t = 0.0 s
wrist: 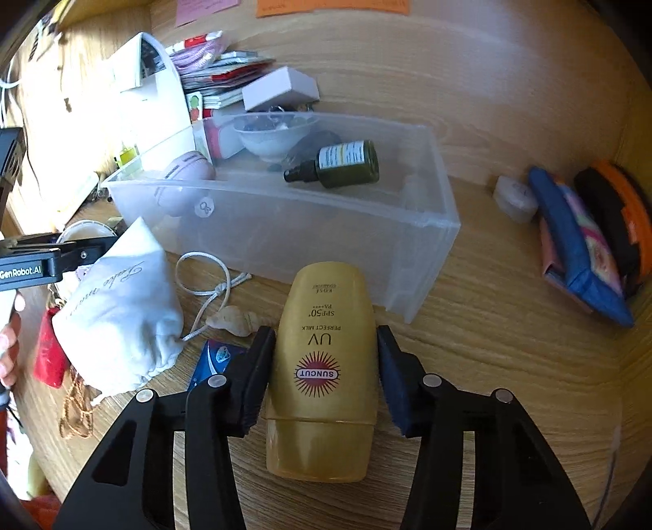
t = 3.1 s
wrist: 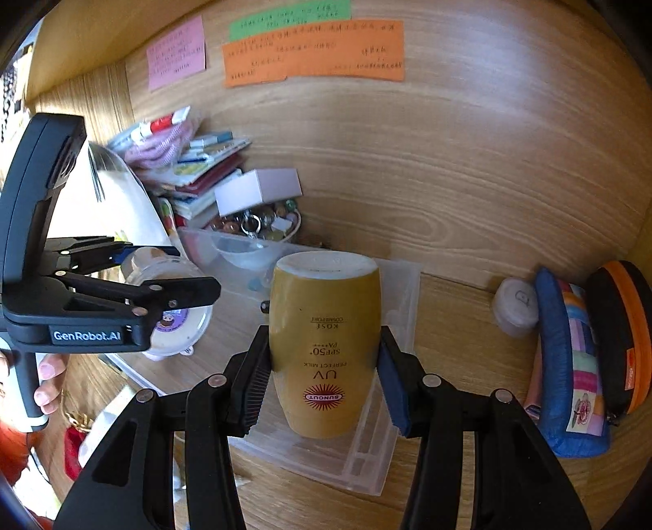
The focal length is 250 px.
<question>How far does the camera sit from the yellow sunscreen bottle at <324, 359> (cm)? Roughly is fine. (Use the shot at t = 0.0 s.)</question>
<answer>9 centimetres.</answer>
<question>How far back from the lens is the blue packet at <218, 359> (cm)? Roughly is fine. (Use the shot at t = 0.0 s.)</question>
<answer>13 centimetres.</answer>
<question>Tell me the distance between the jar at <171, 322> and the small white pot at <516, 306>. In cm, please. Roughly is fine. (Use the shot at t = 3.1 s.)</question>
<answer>31 centimetres.</answer>
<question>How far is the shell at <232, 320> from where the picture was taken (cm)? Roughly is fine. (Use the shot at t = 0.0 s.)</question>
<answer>14 centimetres.</answer>
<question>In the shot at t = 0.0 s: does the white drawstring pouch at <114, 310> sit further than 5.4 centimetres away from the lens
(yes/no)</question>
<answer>Yes.</answer>
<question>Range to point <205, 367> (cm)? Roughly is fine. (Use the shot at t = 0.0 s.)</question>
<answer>12 centimetres.</answer>
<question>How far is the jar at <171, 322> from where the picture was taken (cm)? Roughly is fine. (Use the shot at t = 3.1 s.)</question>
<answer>14 centimetres.</answer>
